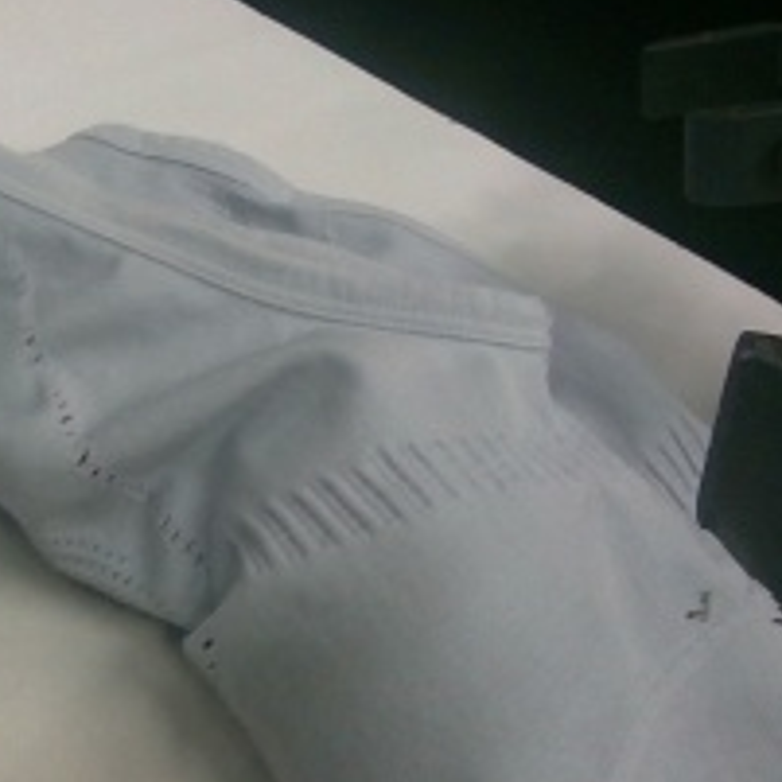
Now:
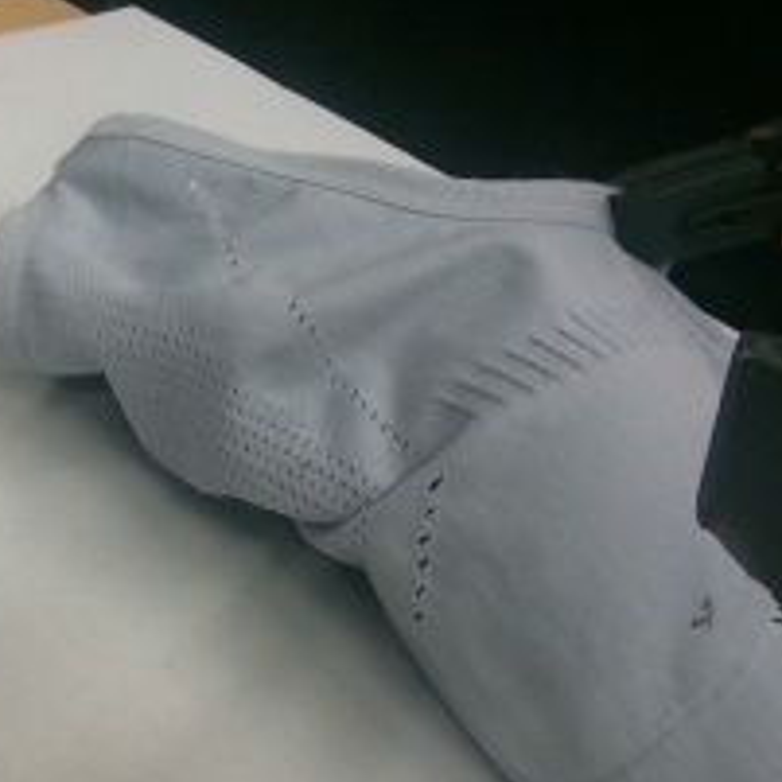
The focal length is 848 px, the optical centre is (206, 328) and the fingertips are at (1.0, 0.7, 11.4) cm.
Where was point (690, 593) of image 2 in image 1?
[682, 589]
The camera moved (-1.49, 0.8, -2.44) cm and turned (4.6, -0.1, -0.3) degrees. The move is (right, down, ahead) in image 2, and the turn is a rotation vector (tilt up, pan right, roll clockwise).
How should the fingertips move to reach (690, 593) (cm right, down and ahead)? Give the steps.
In image 1: (682, 589)
Lens distortion: small
Corrected for the turn = (682, 589) rotated by (-4.6, 0.1, 0.3) degrees = (696, 668)
Parallax in y = 668 - 593 = 75 px
Pixels from centre = 668 - 328 = 340 px
Depth = (focal length × move down - pixels from centre × move ahead) / parallax = (848 × 0.8 - 340 × (-2.44)) / 75 = (678.4 - (-829.6)) / 75 = 1508 / 75 = 20.1 cm
Right of the camera = (x - centre x) × depth / focal length = (690 - 206) × 20.1 / 848 = 11.5 cm
Down from the camera = (y - centre y) × depth / focal length = (593 - 328) × 20.1 / 848 = 6.3 cm
From the fingertips = (right, down, depth) - fingertips = (11.5, 6.3, 20.1) - (1.0, 0.7, 11.4) = (10.5, 5.6, 8.7) cm
Would closing now pinch that exact spot? no
